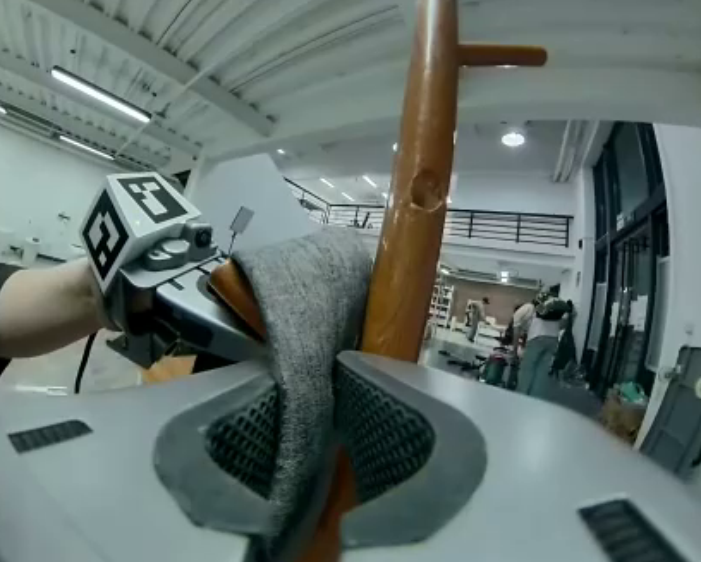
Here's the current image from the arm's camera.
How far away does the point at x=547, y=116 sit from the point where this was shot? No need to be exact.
That's 1.2 m.
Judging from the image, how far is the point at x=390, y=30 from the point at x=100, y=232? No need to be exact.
1.7 m
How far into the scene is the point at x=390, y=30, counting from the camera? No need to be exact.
It's about 1.1 m away.
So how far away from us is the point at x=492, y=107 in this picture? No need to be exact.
The camera is 1.2 m from the point at x=492, y=107.
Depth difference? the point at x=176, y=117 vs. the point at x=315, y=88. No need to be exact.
The point at x=176, y=117 sits 0.7 m further back.
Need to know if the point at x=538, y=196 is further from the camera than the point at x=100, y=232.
yes
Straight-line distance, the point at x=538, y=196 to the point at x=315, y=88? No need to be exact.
That's roughly 5.3 m.
